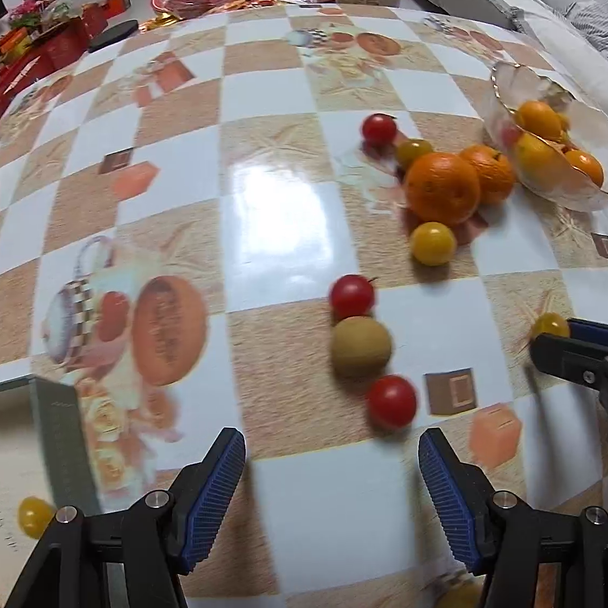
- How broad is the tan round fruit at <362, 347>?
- About 2.4 cm
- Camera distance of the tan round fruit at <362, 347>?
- About 12.6 cm
